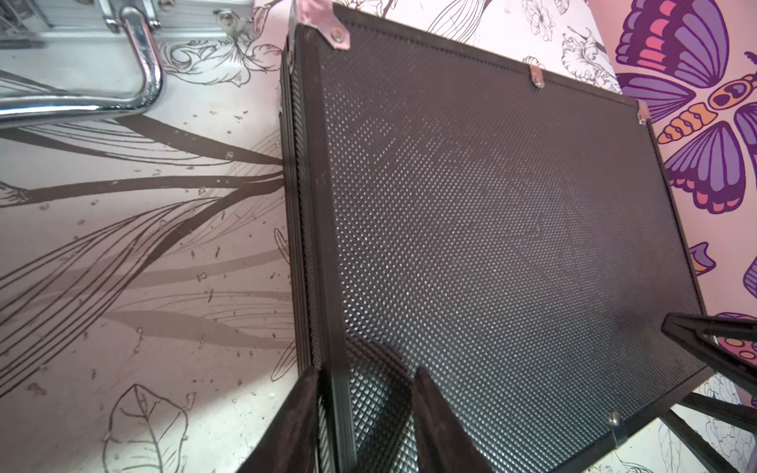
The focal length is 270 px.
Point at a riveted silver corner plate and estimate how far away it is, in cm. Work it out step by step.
Location: (324, 20)
Opposite edges: (289, 23), (343, 25)
Apparent size = √((343 - 289)² + (25 - 23)²) = 54 px
Actual size ≈ 2.2 cm
Distance = focal length × actual size / apparent size = 270 × 2.2 / 54 = 11.0 cm
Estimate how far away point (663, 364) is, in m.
0.17
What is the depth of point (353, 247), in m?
0.10
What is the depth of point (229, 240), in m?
0.14
